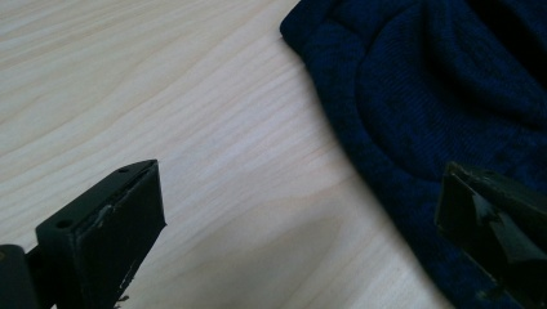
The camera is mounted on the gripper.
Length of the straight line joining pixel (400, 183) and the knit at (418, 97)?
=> 4.7 cm
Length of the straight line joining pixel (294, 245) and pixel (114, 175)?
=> 8.3 cm
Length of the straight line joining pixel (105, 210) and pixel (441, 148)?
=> 14.1 cm
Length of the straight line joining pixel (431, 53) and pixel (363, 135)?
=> 6.0 cm
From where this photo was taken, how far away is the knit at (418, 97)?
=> 14.3 cm
